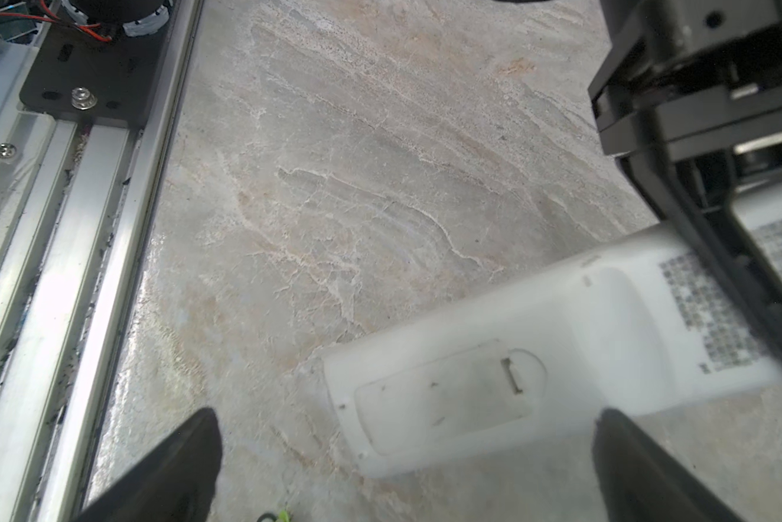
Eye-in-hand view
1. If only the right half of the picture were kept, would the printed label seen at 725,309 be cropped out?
no
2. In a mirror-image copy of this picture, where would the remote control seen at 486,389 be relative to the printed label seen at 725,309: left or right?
right
